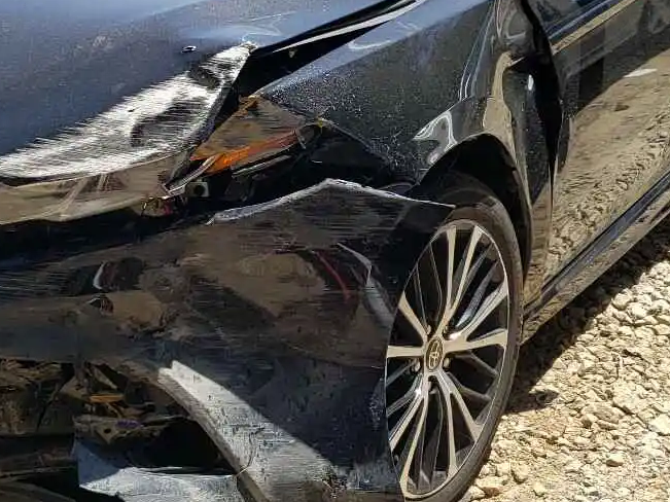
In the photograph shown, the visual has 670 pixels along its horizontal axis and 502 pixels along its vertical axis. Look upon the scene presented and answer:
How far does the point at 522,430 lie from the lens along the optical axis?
11.1 ft

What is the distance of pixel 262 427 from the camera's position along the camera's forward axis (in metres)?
2.30

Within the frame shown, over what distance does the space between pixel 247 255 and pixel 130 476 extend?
0.42 metres

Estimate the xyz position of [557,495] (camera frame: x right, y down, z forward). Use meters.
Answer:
(0.51, 0.56, 3.12)

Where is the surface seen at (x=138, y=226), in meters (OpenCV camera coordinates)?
(-0.33, -0.04, 2.18)

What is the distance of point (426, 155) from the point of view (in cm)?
252

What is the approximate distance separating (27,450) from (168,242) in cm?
45

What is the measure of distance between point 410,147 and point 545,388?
51.9 inches

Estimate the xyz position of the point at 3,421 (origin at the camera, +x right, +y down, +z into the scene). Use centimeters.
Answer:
(-58, 30, 226)

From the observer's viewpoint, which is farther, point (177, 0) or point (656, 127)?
point (656, 127)

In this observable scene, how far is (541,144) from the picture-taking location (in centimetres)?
301

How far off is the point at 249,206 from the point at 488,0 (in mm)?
840

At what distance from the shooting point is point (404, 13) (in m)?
2.61

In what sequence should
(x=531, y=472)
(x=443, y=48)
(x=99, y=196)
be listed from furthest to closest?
(x=531, y=472) → (x=443, y=48) → (x=99, y=196)

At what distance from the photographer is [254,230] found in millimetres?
2245

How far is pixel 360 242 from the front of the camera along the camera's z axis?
2.37 m

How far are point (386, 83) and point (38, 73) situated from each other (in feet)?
2.14

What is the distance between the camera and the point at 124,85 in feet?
7.26

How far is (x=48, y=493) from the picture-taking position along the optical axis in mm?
2280

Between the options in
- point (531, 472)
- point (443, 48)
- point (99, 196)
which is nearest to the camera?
point (99, 196)

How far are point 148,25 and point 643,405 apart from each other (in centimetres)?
185

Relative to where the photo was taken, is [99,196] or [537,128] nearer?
[99,196]

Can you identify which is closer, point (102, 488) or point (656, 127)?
point (102, 488)
